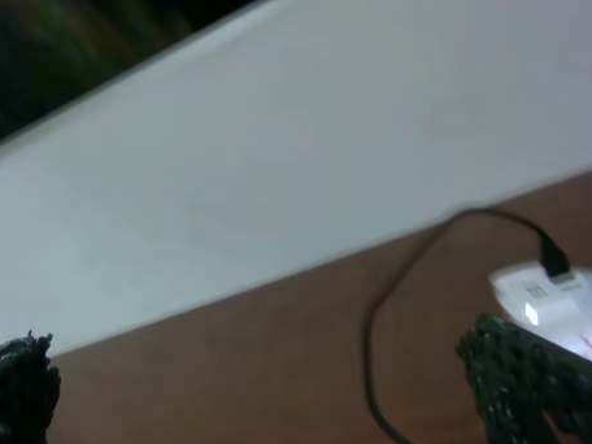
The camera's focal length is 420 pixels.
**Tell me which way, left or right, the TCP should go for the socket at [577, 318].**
Should be right.

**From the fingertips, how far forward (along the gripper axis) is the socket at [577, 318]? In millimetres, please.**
Roughly 170 mm.

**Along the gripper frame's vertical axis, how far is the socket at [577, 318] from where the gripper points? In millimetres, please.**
It's 124 mm down in the gripper's frame.

